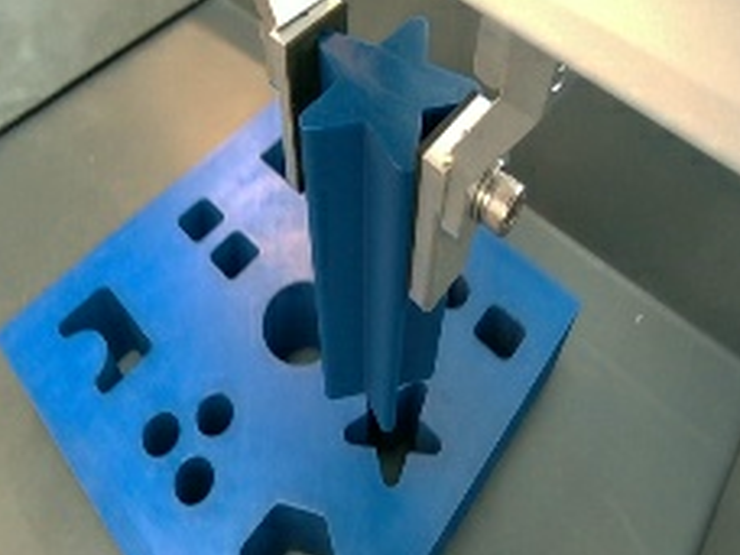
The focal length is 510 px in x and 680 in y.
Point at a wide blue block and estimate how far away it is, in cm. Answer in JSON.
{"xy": [167, 368], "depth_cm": 26.6}
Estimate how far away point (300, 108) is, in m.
0.14
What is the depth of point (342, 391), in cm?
18.0
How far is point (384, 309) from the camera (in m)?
0.14
